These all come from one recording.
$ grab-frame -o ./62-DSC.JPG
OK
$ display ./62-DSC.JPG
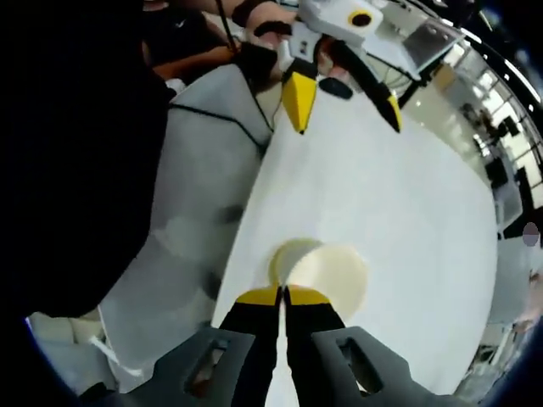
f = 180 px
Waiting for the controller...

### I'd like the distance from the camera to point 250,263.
About 262 mm.

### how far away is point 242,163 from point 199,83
About 148 mm.

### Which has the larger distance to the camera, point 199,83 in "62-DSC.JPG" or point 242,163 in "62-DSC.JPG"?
Point 242,163 in "62-DSC.JPG".

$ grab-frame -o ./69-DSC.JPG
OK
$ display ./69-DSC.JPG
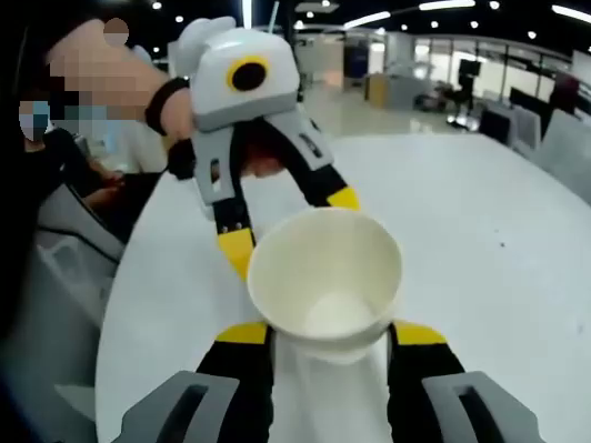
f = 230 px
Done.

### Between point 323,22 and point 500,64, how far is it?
About 4310 mm.

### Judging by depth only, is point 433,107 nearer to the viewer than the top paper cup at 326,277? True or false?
False.

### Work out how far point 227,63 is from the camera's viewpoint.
About 116 mm.

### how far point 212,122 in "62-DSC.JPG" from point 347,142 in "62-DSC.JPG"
About 277 mm.

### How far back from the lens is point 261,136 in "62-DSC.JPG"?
About 313 mm.

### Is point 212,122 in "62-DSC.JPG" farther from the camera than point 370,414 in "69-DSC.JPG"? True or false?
True.

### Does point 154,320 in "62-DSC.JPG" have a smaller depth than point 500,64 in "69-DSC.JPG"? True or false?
True.

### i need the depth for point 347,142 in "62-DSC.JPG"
About 356 mm.

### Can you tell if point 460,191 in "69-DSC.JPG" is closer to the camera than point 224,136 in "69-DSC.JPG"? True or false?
False.

